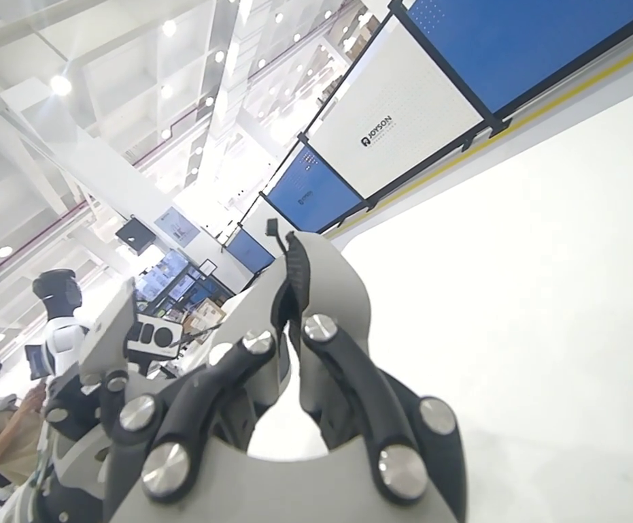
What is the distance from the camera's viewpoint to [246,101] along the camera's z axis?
300.21 inches

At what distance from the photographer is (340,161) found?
313.4 centimetres

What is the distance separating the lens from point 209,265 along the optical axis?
554.0cm

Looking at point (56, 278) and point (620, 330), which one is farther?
point (56, 278)

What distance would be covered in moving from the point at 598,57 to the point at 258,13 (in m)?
8.054

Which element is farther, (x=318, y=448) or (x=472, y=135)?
(x=472, y=135)

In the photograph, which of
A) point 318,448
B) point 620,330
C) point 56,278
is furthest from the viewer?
point 56,278

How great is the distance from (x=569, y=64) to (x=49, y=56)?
7.212 m

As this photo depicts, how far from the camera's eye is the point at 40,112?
4.769 meters

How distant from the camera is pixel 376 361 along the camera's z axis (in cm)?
34.1

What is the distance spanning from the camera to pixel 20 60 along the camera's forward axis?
15.502 ft

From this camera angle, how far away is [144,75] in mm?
6652

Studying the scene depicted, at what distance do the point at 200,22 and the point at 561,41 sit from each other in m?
7.619

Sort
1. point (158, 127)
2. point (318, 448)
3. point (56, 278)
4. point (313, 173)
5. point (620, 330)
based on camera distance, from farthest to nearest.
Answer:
point (158, 127)
point (313, 173)
point (56, 278)
point (318, 448)
point (620, 330)

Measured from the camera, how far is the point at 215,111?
7.755 m

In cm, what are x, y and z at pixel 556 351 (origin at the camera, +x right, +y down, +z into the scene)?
(15.3, 5.7, 20.7)

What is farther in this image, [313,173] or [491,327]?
[313,173]

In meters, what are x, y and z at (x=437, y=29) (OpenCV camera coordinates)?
(0.767, -1.472, 1.989)

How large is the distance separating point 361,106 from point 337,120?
0.911ft

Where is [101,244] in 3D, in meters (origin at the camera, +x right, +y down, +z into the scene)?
(-4.770, -0.385, 6.453)

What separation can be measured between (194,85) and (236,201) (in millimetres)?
3308

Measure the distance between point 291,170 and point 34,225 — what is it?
699.5cm

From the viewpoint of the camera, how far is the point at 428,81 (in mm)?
2232
